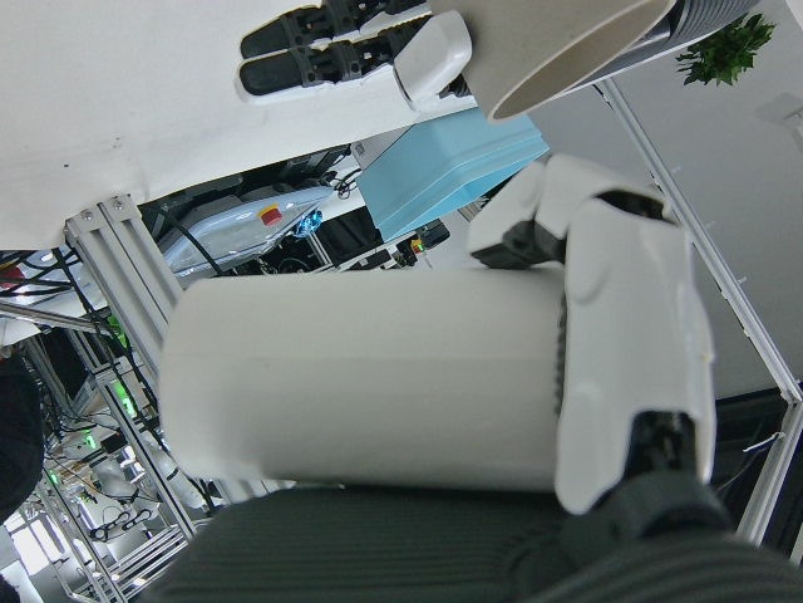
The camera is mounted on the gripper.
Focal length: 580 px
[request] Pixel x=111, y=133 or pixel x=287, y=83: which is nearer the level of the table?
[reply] pixel x=111, y=133
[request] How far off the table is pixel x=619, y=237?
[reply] 10.1 inches
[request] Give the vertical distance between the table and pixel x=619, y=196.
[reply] 9.9 inches
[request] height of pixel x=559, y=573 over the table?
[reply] 11.4 inches
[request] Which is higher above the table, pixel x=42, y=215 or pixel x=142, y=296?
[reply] pixel x=142, y=296
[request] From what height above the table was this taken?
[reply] 9.8 inches
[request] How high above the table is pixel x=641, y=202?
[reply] 10.0 inches
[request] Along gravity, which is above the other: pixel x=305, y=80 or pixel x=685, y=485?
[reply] pixel x=685, y=485
